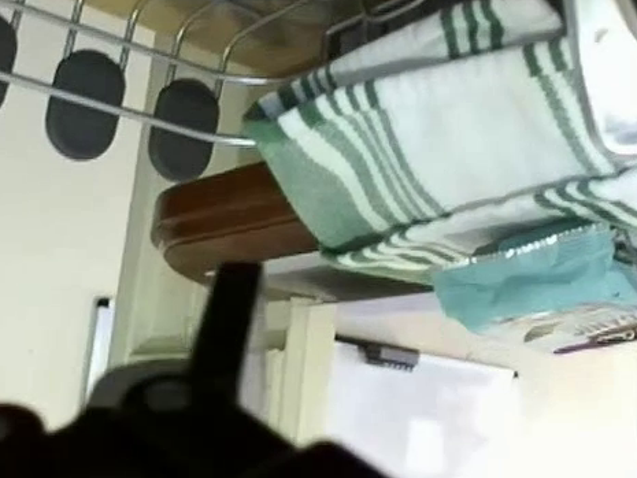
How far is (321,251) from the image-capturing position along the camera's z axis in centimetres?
56.5

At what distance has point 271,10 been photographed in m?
0.55

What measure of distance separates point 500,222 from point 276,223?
16.6cm

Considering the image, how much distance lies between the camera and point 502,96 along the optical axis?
0.41 m

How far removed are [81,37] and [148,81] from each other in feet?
0.15

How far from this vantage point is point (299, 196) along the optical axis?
53.7cm

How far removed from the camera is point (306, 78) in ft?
1.69

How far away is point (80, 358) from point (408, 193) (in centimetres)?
164.0

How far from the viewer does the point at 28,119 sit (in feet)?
6.56

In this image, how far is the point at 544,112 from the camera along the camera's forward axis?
40.8 centimetres

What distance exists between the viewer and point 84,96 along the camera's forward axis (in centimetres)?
52.2

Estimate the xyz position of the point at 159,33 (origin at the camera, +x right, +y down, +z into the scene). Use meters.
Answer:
(-0.091, -0.119, 0.576)

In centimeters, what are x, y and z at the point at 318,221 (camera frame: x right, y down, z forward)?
(0.0, -1.0, 54.6)

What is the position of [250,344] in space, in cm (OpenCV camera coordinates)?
(-0.9, 1.4, 13.2)

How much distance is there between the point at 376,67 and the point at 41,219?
64.02 inches

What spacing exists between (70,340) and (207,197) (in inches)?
56.79

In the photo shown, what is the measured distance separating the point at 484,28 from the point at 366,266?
174 millimetres

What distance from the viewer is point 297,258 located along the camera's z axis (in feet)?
1.98
